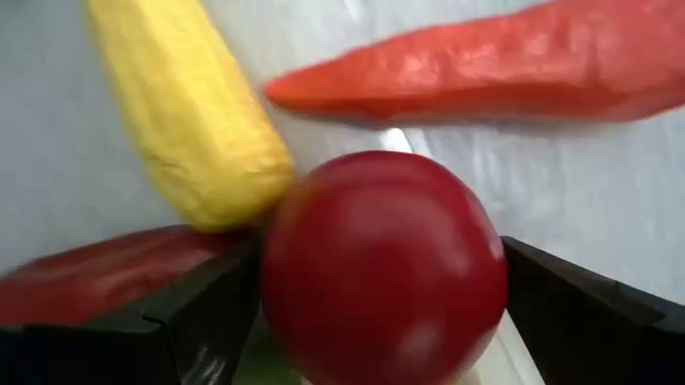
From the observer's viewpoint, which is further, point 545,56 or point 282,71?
point 282,71

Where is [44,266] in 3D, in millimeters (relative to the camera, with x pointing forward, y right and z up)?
(115, -100, -24)

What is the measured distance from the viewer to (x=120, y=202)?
14.5 centimetres

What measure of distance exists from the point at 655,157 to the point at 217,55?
0.174m

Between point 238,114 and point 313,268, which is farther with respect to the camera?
point 238,114

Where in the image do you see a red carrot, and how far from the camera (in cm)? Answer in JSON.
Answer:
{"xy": [482, 70], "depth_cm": 11.6}

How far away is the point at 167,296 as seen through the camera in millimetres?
68

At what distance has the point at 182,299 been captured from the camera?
6.6 cm

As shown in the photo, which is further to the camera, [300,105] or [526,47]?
[300,105]

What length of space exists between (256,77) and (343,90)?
1.62 inches

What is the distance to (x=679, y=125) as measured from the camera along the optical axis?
14.0 centimetres

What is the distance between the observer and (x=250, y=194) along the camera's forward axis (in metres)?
0.108

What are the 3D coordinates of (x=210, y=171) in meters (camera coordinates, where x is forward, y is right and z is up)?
(0.104, -0.039, 0.007)

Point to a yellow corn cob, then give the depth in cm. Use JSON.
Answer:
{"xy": [193, 118], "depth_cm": 10.3}

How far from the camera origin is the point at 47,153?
0.145 metres

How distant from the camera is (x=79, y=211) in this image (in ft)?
0.477

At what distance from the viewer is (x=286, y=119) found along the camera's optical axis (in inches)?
5.64

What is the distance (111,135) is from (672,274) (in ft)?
0.793
